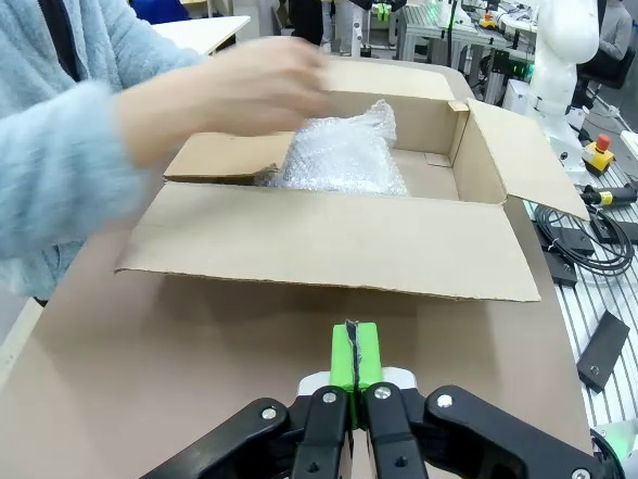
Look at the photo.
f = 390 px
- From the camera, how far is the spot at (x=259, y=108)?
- 29.4 centimeters
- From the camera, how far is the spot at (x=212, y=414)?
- 31.1 centimeters
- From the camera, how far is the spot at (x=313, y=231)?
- 32.3 centimeters
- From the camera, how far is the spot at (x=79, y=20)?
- 40.0 centimeters
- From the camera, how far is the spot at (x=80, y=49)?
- 41.4 centimeters
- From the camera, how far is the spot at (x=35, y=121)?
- 23.9 centimeters
